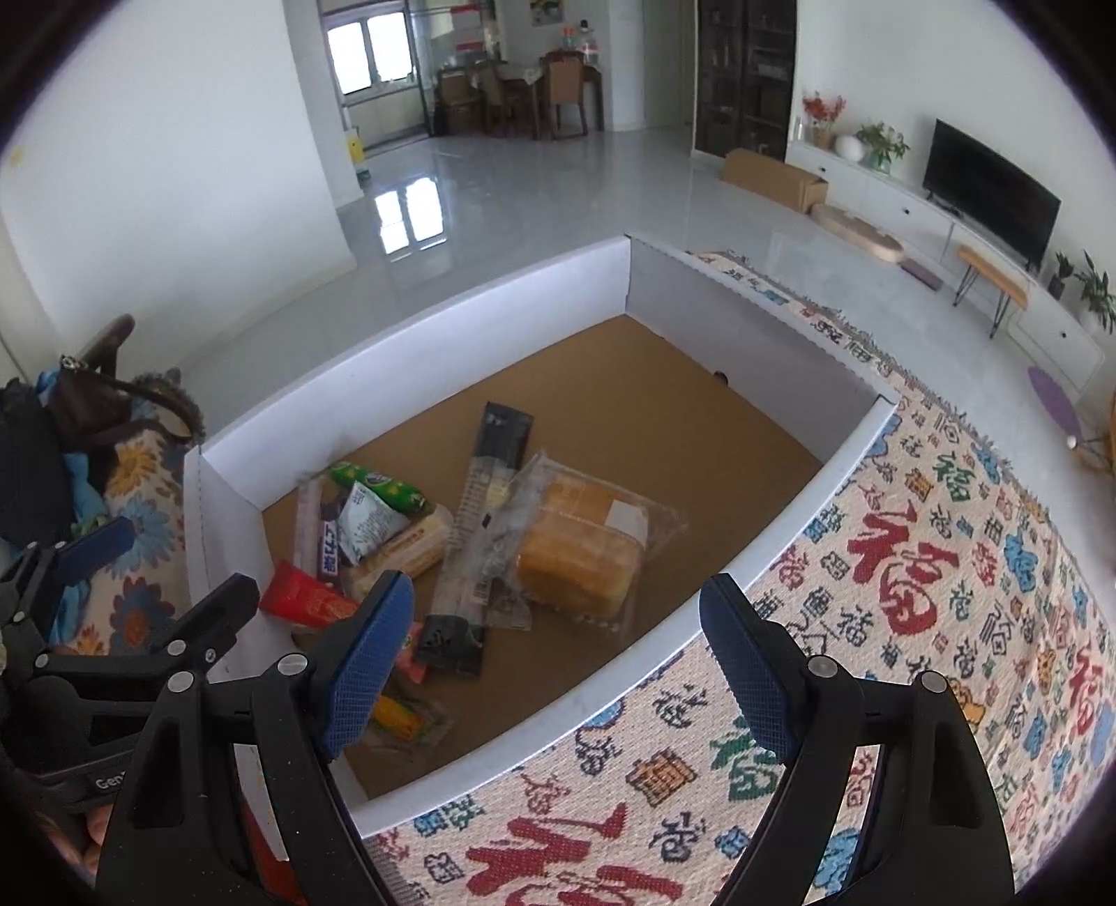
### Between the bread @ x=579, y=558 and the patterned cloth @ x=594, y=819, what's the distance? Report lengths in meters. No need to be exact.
I'd say 0.17m.

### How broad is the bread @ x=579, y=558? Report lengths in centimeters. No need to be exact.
Approximately 7cm.

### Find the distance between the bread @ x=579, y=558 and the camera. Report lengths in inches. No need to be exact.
It's about 9in away.

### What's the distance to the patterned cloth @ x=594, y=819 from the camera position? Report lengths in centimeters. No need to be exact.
The depth is 20cm.

